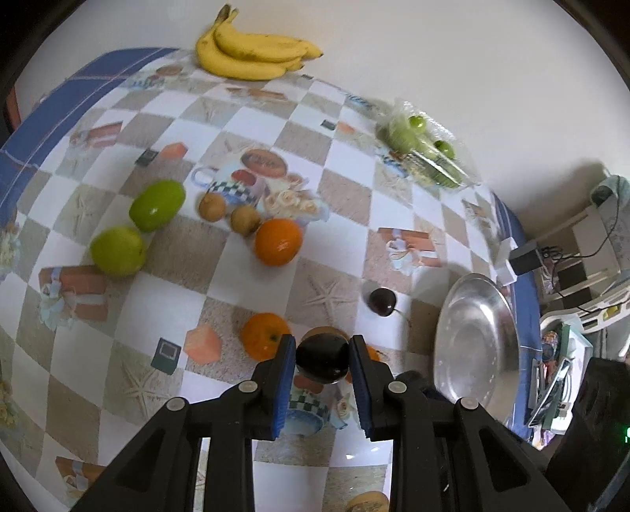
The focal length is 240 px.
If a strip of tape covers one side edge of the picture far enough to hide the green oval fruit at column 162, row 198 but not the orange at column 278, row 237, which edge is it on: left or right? Left
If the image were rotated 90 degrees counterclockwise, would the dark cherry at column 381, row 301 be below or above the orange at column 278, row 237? Above
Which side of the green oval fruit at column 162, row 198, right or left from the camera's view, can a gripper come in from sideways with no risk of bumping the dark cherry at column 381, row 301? Left
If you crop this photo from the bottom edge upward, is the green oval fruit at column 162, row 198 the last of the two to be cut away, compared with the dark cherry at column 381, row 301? Yes
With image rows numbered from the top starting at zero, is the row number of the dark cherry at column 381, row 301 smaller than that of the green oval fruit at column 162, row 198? No
